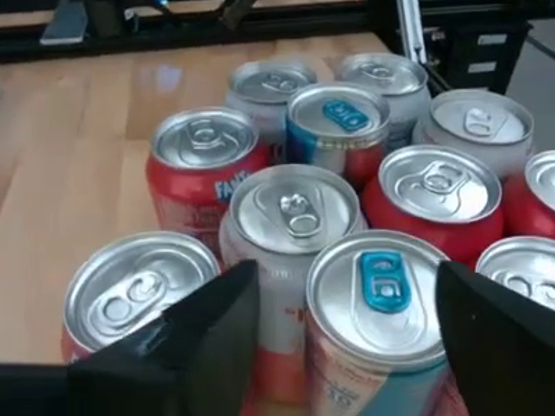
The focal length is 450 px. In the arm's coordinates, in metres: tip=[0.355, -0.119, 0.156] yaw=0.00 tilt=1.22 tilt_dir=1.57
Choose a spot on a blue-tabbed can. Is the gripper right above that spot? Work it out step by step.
Blue-tabbed can: at (380, 297)
Where the gripper would land: (326, 369)
Error right in the image ≈ 0.018 m
Error up in the image ≈ 0.019 m
Image right, in the arm's axes = (cos(yaw), sin(yaw)) = (cos(0.00), sin(0.00)) = (1.000, 0.000)
Image up, in the arm's axes = (-sin(yaw), cos(yaw)) = (0.000, 1.000)
Move = error right × image right + error up × image up = 0.018 × (1.000, 0.000) + 0.019 × (0.000, 1.000) = (0.018, 0.019) m
Target = tip + move = (0.355, -0.119) + (0.018, 0.019) = (0.373, -0.100) m
Distance to move = √(0.018² + 0.019²) = 0.026 m
Lined up (within 0.02 m)? 0.026 ≥ 0.02, so no
